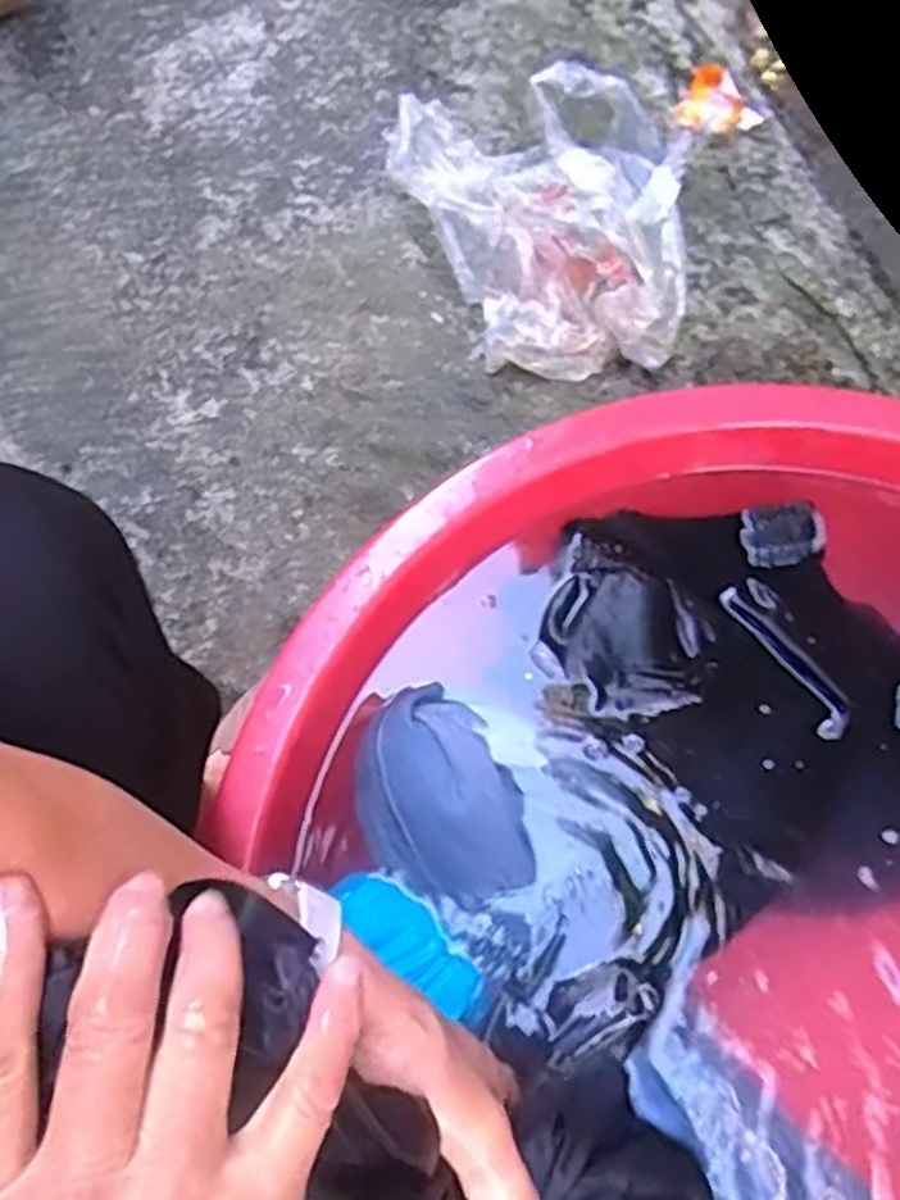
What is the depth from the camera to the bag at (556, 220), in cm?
84.9
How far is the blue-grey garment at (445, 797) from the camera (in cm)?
56.0
